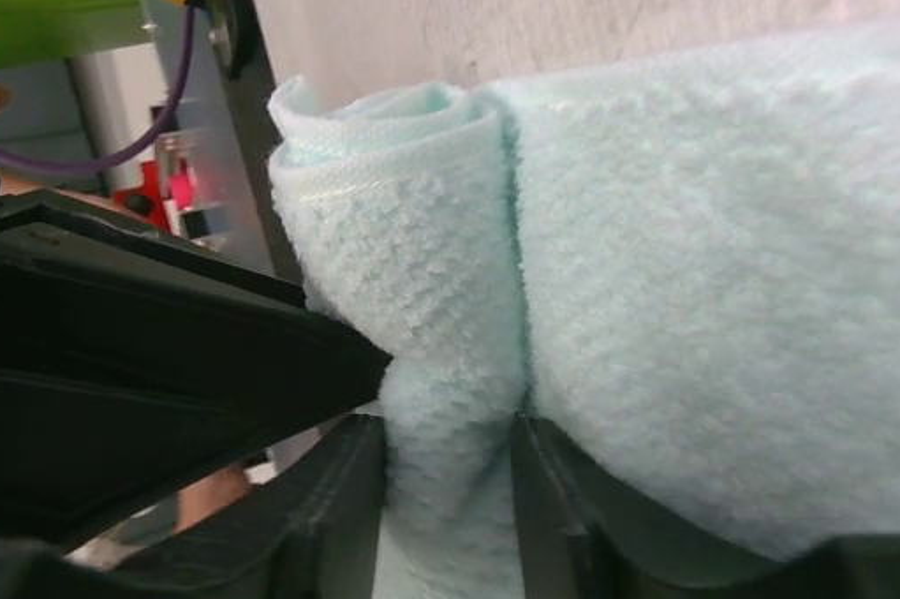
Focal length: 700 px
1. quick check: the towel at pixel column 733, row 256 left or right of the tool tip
The answer is right.
